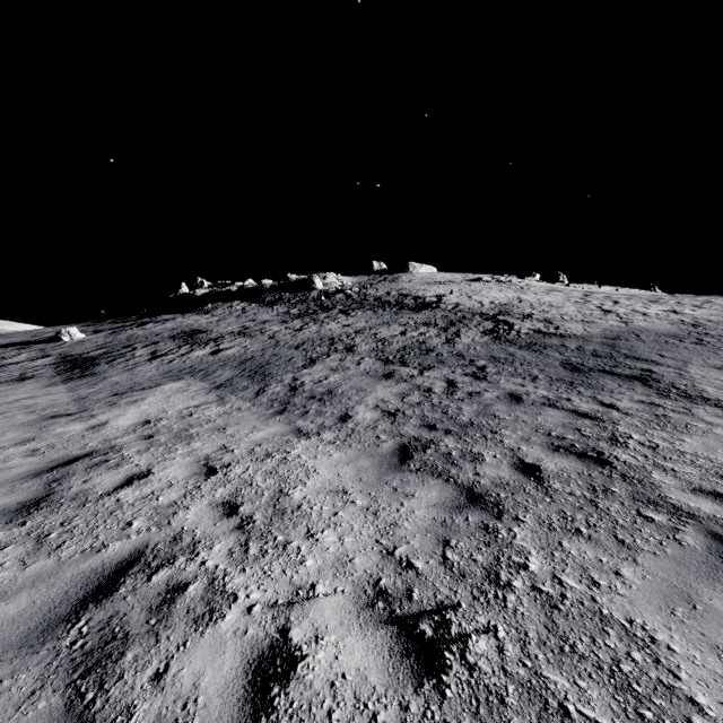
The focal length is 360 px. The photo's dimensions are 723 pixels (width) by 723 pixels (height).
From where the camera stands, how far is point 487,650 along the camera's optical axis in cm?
257

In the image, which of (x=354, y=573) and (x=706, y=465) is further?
(x=706, y=465)

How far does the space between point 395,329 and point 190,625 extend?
1797 cm

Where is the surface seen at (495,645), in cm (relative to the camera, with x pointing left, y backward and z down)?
(-96, -260, 204)

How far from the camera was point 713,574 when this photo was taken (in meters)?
3.10

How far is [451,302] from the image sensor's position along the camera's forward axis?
3039 cm

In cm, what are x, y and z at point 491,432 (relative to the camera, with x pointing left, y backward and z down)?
(-243, -673, 132)

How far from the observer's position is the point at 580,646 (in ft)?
8.36

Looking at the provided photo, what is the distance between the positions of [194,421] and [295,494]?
4.88 meters

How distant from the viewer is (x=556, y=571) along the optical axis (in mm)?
3266

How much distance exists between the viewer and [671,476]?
4742mm

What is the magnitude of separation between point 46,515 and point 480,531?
522 cm

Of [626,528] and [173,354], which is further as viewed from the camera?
[173,354]

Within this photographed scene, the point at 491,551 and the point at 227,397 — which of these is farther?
the point at 227,397

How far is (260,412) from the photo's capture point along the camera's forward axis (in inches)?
366

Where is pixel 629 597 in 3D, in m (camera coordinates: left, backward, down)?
(-2.18, -2.93, 1.91)

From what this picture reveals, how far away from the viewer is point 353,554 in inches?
143

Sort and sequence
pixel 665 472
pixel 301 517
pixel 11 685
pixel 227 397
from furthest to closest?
pixel 227 397 > pixel 665 472 > pixel 301 517 > pixel 11 685

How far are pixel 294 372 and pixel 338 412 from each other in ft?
16.3

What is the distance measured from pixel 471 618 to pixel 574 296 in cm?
3259

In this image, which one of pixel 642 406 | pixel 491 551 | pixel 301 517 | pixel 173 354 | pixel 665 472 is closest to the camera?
pixel 491 551

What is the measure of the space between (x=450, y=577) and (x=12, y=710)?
125 inches

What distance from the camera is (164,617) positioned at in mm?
2912
